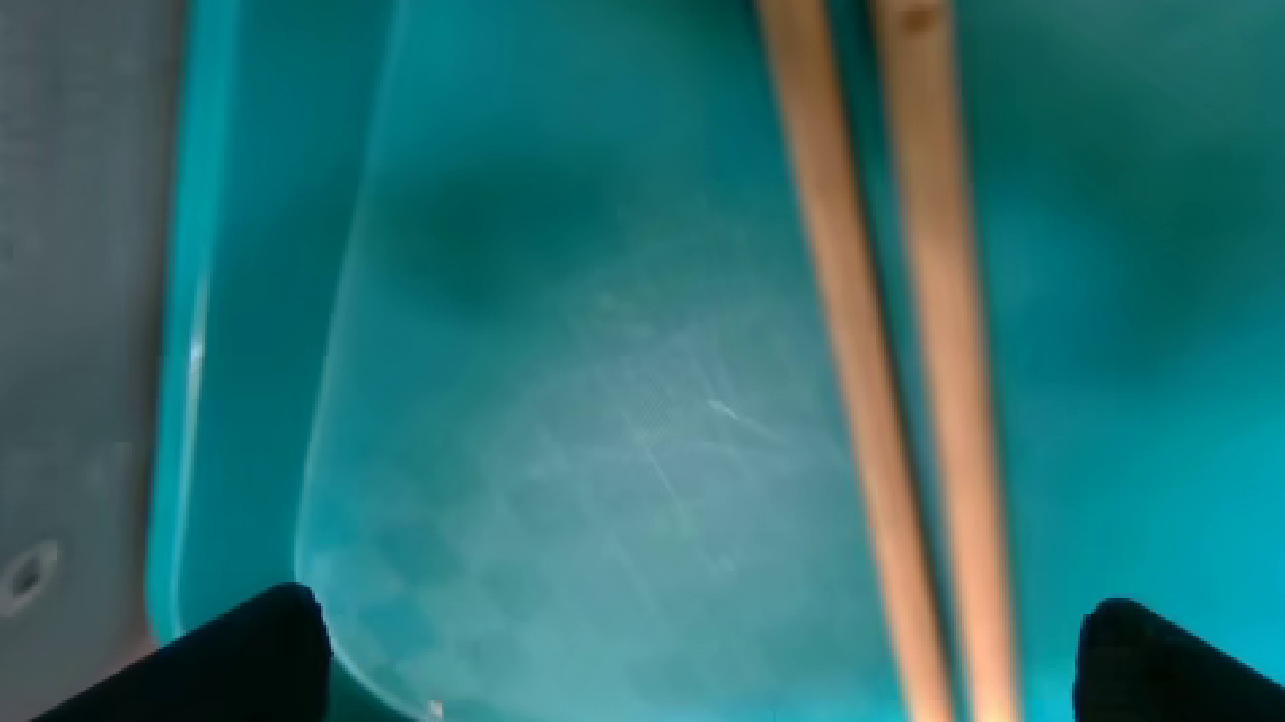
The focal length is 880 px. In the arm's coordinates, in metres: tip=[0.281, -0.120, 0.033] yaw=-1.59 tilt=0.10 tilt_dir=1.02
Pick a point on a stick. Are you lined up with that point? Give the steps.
Stick: pixel (868, 416)
Spot straight below the gripper: (720, 457)
Error right in the image ~ 0.021 m
Error up in the image ~ 0.008 m
Image right, in the arm's axes = (cos(yaw), sin(yaw)) = (cos(-1.59), sin(-1.59)) = (-0.019, -1.000)
Image up, in the arm's axes = (-sin(yaw), cos(yaw)) = (1.000, -0.019)
Move = error right * image right + error up * image up = 0.021 * (-0.019, -1.000) + 0.008 * (1.000, -0.019) = (0.008, -0.021) m
Goal = tip + move = (0.281, -0.120) + (0.008, -0.021) = (0.289, -0.141) m
Length of the move = sqrt(0.008**2 + (-0.021)**2) = 0.022 m
Lined up (within 0.02 m)? 0.022 >= 0.02, so no
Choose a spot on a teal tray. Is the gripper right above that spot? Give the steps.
Teal tray: pixel (502, 413)
Spot straight below the gripper: (720, 457)
Error right in the image ~ -0.033 m
Error up in the image ~ 0.005 m
Image right, in the arm's axes = (cos(yaw), sin(yaw)) = (cos(-1.59), sin(-1.59)) = (-0.019, -1.000)
Image up, in the arm's axes = (-sin(yaw), cos(yaw)) = (1.000, -0.019)
Move = error right * image right + error up * image up = -0.033 * (-0.019, -1.000) + 0.005 * (1.000, -0.019) = (0.006, 0.033) m
Goal = tip + move = (0.281, -0.120) + (0.006, 0.033) = (0.287, -0.087) m
Length of the move = sqrt(0.006**2 + 0.033**2) = 0.034 m
Lined up (within 0.02 m)? 0.034 >= 0.02, so no
